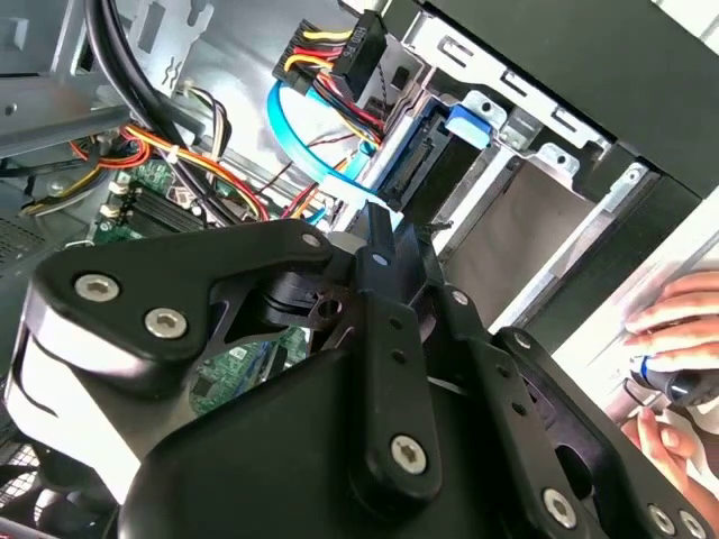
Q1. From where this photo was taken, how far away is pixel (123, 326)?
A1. About 0.066 meters

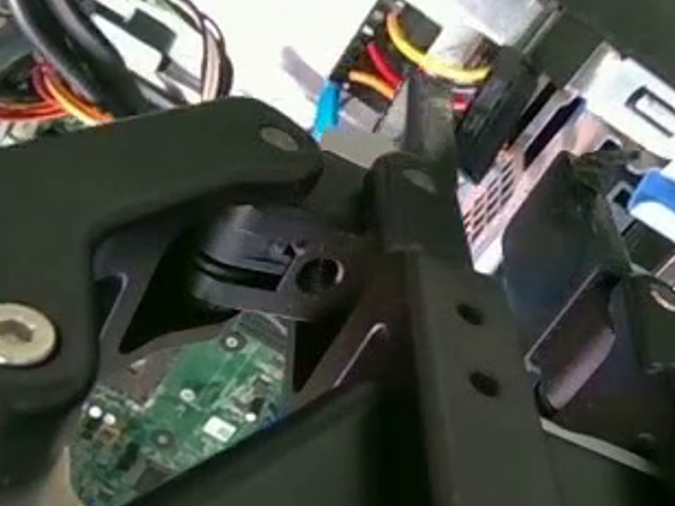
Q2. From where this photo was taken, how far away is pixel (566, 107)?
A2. About 0.217 meters

